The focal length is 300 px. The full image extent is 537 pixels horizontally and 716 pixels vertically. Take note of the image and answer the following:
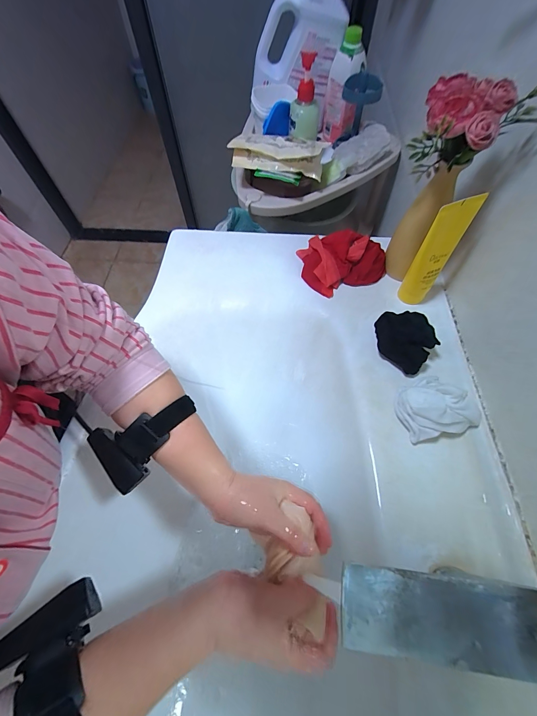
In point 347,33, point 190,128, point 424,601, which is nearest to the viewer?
point 424,601

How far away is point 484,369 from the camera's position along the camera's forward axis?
14.46 inches

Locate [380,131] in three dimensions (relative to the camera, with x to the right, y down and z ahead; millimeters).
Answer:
(237, -480, 639)

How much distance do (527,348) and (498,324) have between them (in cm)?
5.4

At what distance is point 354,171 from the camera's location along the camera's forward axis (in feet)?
1.971

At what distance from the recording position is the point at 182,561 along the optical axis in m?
0.395

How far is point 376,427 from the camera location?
0.375m

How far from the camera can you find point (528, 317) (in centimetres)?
30.9

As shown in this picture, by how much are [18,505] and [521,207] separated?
21.90 inches

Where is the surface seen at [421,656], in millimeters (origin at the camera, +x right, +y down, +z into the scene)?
(81, 158, 160)

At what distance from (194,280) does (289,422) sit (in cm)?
26.7

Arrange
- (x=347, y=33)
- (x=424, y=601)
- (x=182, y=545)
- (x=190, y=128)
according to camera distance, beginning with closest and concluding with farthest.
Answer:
(x=424, y=601)
(x=182, y=545)
(x=347, y=33)
(x=190, y=128)

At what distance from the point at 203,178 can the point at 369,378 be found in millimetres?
1401

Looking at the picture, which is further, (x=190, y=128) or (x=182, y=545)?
(x=190, y=128)

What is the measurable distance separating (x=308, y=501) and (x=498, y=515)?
0.637 ft

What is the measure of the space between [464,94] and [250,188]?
38.9 centimetres

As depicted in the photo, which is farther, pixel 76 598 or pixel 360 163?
pixel 360 163

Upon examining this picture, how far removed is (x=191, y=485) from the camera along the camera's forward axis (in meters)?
0.295

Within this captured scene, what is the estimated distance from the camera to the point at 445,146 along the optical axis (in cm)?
31.1

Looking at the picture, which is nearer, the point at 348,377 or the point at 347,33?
the point at 348,377

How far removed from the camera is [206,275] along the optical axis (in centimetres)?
48.6

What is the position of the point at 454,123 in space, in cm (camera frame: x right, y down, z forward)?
(17.3, -21.8, 28.1)

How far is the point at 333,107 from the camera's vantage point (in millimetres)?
686
